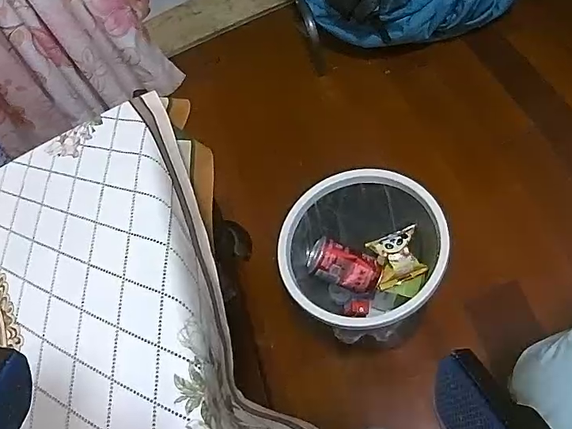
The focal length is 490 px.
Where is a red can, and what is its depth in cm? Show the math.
Location: (330, 260)
Edges: (308, 251), (378, 281)
Span in the image = sqrt((378 - 308)^2 + (281 - 251)^2) = 76 px
Actual span ≈ 12.0 cm
Distance from the camera = focal length * actual span / span in the image = 490 * 12.0 / 76 = 77.4 cm
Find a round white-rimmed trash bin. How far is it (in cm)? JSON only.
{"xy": [356, 206], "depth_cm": 76.5}
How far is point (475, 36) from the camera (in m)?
1.120
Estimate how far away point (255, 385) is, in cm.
87.9
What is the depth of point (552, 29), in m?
1.039
